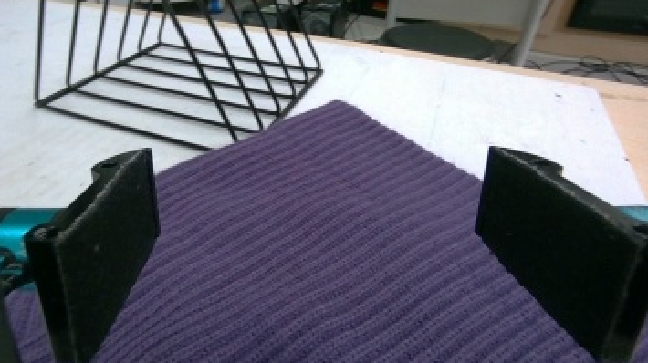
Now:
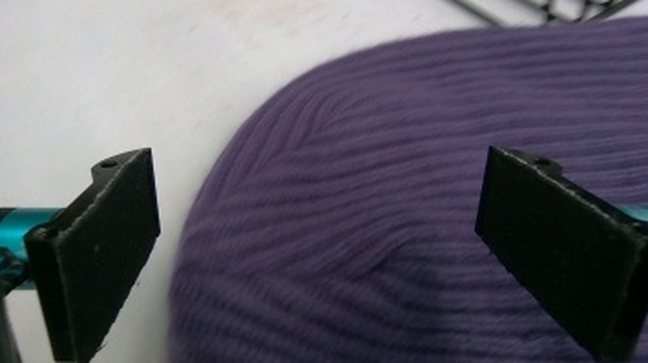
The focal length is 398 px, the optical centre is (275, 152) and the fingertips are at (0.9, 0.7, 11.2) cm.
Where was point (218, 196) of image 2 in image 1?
out of view
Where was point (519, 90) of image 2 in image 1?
[223, 198]
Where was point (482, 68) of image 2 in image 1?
[196, 190]
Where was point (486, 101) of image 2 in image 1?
[202, 215]
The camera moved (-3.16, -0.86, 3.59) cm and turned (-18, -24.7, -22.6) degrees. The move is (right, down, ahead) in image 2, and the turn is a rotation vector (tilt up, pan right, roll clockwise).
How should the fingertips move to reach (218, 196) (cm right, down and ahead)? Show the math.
Match in image 1: out of view, so can't triangulate
Estimated depth ≈ 13.0 cm
Right of the camera = (x - centre x) * depth / focal length = (218 - 275) * 13.0 / 398 = -1.9 cm
Down from the camera = (y - centre y) * depth / focal length = (196 - 152) * 13.0 / 398 = 1.4 cm
Offset = (right, down, depth) - fingertips = (-1.9, 1.4, 13.0) - (0.9, 0.7, 11.2) = (-2.8, 0.7, 1.8) cm
Would closing now pinch that exact spot? maybe
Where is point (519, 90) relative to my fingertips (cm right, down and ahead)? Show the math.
Match in image 1: (223, 198)
Lens distortion: small
Without the rotation = (223, 198) rotated by (18, 24.7, 22.6) degrees = (407, 83)
Shift in x = 407 - 519 = -112 px
Pixels from centre = 407 - 275 = 132 px
Depth = (focal length * move right - pixels from centre * move ahead) / shift = (398 * (-3.16) - 132 * 3.59) / (-112) = (-1257.68 - 473.88) / (-112) = -1731.56 / (-112) = 15.5 cm
Right of the camera = (x - centre x) * depth / focal length = (519 - 275) * 15.5 / 398 = 9.5 cm
Down from the camera = (y - centre y) * depth / focal length = (90 - 152) * 15.5 / 398 = -2.4 cm
Offset = (right, down, depth) - fingertips = (9.5, -2.4, 15.5) - (0.9, 0.7, 11.2) = (8.6, -3.1, 4.3) cm
Would closing now pinch that exact spot? no
